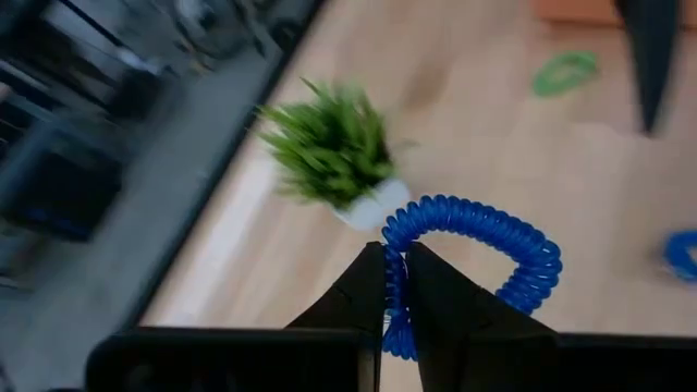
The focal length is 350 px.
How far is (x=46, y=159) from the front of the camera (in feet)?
7.11

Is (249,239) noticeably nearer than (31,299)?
Yes

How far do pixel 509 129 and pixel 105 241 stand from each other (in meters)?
2.53

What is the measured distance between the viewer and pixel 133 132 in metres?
2.68

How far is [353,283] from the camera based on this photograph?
77 mm

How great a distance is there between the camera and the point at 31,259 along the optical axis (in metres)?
2.56

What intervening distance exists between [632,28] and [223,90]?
97.85 inches

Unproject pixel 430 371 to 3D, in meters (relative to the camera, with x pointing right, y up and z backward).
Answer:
(0.017, -0.037, -0.075)

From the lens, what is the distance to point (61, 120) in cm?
247.7

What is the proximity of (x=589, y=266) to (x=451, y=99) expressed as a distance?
0.22 m

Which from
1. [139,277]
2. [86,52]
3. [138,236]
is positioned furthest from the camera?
[86,52]

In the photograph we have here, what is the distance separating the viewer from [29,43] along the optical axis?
231.4 centimetres

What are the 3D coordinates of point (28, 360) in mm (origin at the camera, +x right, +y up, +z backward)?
(-1859, -929, -2016)

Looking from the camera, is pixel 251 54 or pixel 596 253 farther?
pixel 251 54

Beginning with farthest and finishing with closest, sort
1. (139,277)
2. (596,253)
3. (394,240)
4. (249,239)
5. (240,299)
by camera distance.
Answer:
(139,277), (249,239), (240,299), (596,253), (394,240)

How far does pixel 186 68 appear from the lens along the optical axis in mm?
2746

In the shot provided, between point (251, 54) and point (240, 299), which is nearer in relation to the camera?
point (240, 299)

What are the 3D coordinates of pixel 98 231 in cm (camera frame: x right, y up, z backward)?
(-165.2, -20.6, -228.0)

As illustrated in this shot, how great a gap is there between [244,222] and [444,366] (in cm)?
42.5

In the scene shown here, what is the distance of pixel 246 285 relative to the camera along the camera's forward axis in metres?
0.41

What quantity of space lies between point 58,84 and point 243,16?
1462 mm

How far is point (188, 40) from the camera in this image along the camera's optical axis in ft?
7.61

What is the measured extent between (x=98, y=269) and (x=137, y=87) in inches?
53.70
